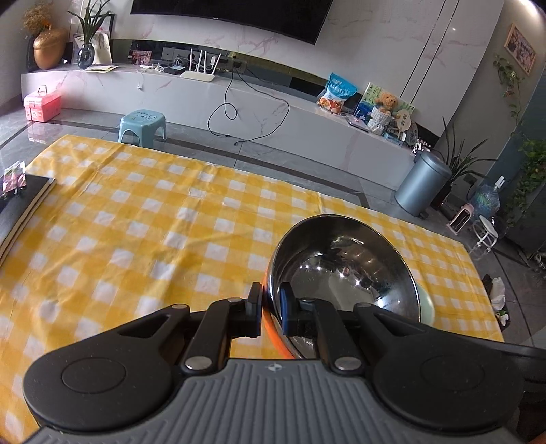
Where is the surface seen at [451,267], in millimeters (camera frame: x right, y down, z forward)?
(467, 102, 546)

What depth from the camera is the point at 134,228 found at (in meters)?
0.348

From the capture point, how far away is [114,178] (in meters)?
0.405

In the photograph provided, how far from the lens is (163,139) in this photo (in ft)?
4.136

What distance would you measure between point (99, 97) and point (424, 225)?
2.401 meters

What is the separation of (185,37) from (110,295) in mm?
1719

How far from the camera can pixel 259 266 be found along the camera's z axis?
0.377 meters

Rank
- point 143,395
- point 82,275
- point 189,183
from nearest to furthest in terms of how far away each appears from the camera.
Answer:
1. point 143,395
2. point 82,275
3. point 189,183

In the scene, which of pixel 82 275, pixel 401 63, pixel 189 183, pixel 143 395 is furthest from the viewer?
pixel 401 63

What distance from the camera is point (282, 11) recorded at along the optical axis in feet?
3.557

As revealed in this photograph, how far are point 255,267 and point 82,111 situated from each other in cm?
183.0

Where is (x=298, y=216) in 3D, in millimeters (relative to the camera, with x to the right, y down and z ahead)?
(47, -23, 485)

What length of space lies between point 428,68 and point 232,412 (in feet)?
6.726

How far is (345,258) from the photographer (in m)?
0.207

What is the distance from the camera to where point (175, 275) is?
1.048 ft

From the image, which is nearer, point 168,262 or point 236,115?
point 168,262

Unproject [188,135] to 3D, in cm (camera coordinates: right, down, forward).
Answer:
(-50.5, -55.5, 138.8)

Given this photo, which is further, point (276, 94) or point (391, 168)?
point (391, 168)

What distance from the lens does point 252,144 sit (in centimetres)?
152.5

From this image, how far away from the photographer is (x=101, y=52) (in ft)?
3.790

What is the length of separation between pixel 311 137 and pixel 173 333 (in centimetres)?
157.5

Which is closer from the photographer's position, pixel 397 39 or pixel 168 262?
pixel 168 262

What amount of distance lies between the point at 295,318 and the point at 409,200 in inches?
68.27
